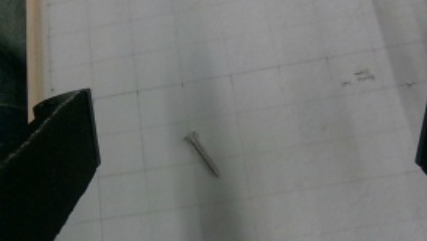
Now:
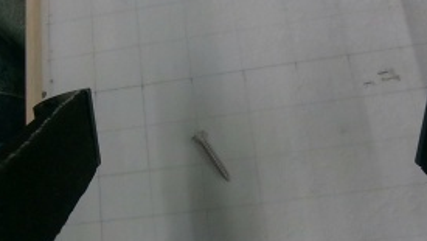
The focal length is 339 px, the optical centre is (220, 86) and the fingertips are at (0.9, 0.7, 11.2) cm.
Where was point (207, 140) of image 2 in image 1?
[198, 141]
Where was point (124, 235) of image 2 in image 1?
[123, 231]
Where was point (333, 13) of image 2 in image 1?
[312, 19]
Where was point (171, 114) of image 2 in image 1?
[164, 117]
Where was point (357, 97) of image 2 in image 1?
[336, 96]
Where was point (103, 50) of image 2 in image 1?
[100, 60]
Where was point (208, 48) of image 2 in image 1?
[198, 55]
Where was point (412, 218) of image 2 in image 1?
[389, 206]
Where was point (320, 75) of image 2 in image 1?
[302, 77]
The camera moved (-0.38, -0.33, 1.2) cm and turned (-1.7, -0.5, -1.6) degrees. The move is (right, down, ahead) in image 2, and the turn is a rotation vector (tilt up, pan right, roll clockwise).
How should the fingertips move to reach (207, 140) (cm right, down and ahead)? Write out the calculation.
In image 1: (198, 141)
Lens distortion: small, but there's too little parallax to triangulate reliably
Depth by eye ≈ 15.1 cm
Right of the camera = (x - centre x) * depth / focal length = (207 - 220) * 15.1 / 339 = -0.6 cm
Down from the camera = (y - centre y) * depth / focal length = (140 - 86) * 15.1 / 339 = 2.4 cm
Offset = (right, down, depth) - fingertips = (-0.6, 2.4, 15.1) - (0.9, 0.7, 11.2) = (-1.5, 1.7, 3.9) cm
Between the fingers? no
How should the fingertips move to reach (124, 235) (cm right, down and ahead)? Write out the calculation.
In image 1: (123, 231)
Lens distortion: small
Without the rotation = (123, 231) rotated by (1.7, 0.5, 1.6) degrees = (124, 216)
Parallax in y = 216 - 235 = -19 px
Pixels from centre = 216 - 86 = 130 px
Depth = (focal length * move down - pixels from centre * move ahead) / parallax = (339 * (-0.33) - 130 * 1.2) / (-19) = (-111.87 - 156) / (-19) = -267.87 / (-19) = 14.1 cm
Right of the camera = (x - centre x) * depth / focal length = (124 - 220) * 14.1 / 339 = -4.0 cm
Down from the camera = (y - centre y) * depth / focal length = (235 - 86) * 14.1 / 339 = 6.2 cm
Offset = (right, down, depth) - fingertips = (-4.0, 6.2, 14.1) - (0.9, 0.7, 11.2) = (-4.9, 5.5, 2.9) cm
Between the fingers? no
